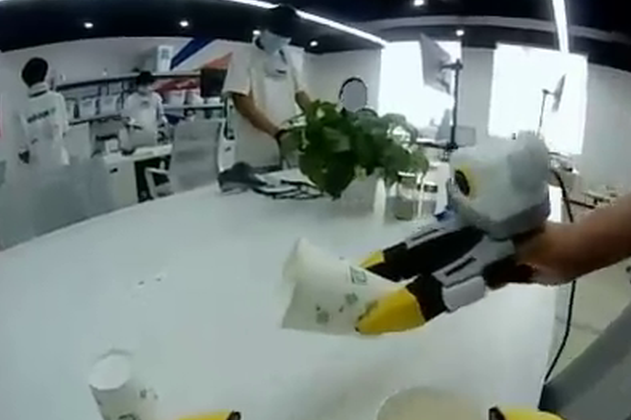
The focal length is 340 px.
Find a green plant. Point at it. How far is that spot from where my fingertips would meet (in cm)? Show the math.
Where the fingertips would meet: at (356, 384), depth ≈ 12.4 cm
Green plant: at (340, 146), depth ≈ 79.0 cm
Forward = object depth - fingertip depth = 79.0 - 12.4 = 66.6 cm
Right of the fingertips ≈ -5.2 cm
Down from the fingertips ≈ -30.8 cm
Distance = sqrt(forward^2 + right^2 + down^2) = sqrt(66.6^2 + (-5.2)^2 + (-30.8)^2) = 73.6 cm
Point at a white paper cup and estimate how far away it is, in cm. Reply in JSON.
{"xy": [125, 403], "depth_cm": 20.7}
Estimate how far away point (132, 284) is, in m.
0.496
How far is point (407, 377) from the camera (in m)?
0.367
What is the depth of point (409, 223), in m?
0.881
